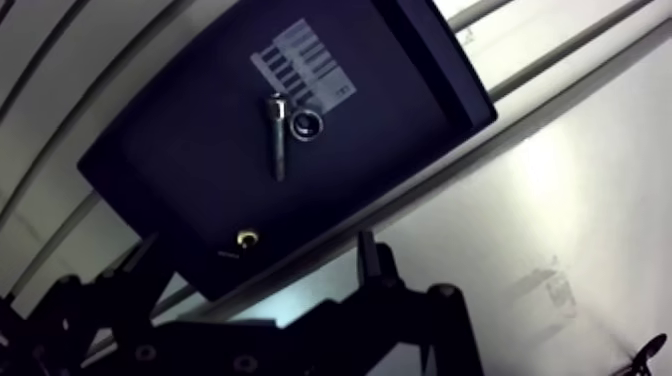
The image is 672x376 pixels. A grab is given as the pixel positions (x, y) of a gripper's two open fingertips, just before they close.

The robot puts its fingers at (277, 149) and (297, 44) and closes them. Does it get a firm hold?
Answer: No

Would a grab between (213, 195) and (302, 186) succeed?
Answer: No

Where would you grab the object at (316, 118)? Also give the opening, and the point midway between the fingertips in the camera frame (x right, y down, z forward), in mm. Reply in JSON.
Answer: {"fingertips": [[255, 126], [335, 126]], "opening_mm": 45, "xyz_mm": [-20, -40, 210]}

